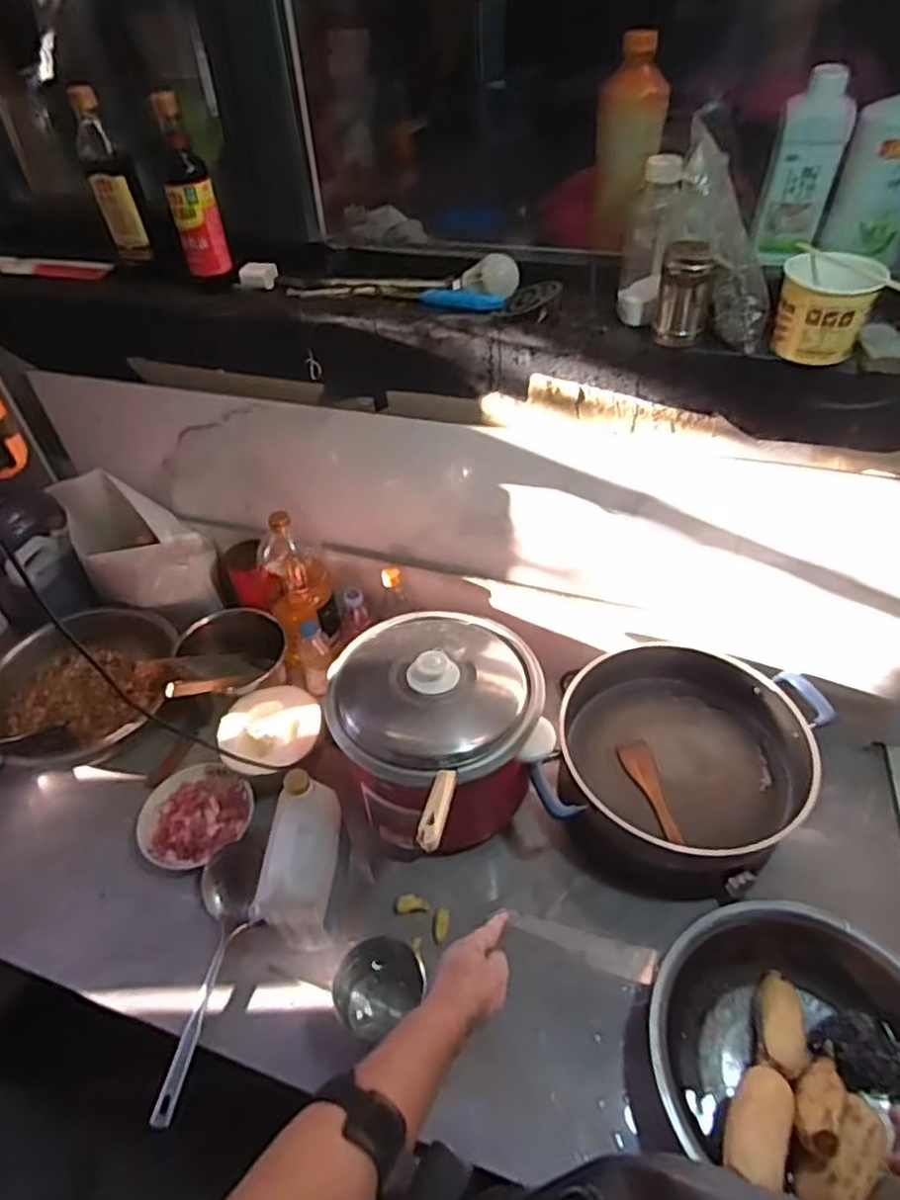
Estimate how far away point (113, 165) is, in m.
0.949
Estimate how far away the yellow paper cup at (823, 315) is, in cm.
78.5
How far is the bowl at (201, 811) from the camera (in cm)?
104.6
